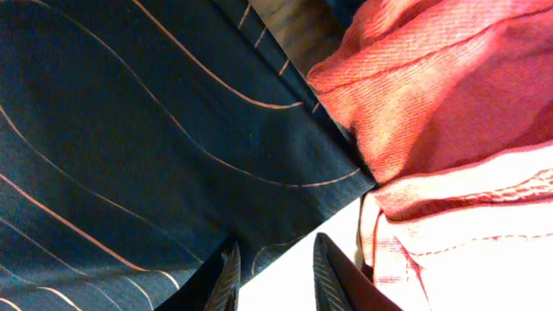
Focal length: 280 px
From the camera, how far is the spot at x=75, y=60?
0.075 m.
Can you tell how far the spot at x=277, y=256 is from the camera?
0.104 m.
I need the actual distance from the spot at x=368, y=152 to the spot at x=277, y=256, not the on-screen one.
0.052 m.
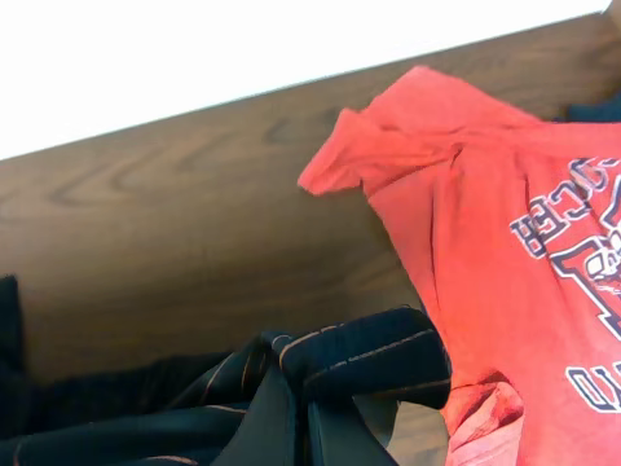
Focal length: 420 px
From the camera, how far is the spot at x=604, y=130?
0.490 m.
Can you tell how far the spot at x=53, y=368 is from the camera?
0.507 m.
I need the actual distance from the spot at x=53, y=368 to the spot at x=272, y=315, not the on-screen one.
0.280 m.
